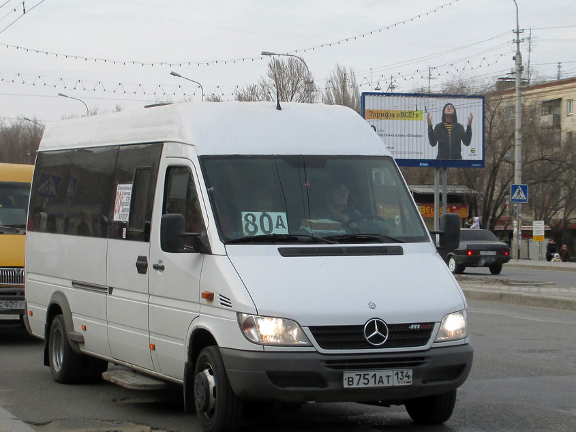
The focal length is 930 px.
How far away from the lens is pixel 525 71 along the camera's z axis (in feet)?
219

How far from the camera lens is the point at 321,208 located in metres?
6.92

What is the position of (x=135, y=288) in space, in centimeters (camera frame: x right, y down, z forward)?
(-123, 59, 757)

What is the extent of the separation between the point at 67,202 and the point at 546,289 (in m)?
14.5

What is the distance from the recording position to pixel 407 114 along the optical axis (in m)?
38.8

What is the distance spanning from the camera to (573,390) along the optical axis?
8.49 meters

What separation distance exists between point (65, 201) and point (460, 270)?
22376 mm

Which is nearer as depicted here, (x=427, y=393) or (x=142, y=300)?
(x=427, y=393)

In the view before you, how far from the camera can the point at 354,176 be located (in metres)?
7.25

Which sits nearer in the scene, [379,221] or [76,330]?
[379,221]

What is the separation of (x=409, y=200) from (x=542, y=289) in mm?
14542

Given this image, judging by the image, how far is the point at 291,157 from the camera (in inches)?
281

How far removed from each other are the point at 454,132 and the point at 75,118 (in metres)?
30.0

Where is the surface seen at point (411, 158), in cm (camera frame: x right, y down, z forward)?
(511, -239, 3853)

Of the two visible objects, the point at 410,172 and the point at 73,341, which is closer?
the point at 73,341

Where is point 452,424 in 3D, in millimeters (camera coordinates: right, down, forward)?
(1226, 1552, 6949)

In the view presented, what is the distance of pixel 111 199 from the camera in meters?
8.30

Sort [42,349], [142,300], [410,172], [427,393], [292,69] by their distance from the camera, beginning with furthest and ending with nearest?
[410,172], [292,69], [42,349], [142,300], [427,393]

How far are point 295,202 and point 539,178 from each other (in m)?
58.8

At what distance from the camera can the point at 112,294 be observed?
26.2ft

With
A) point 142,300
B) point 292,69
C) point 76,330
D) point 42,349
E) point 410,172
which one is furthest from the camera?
point 410,172

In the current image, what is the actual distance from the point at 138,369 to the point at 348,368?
2306mm

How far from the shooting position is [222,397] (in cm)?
628
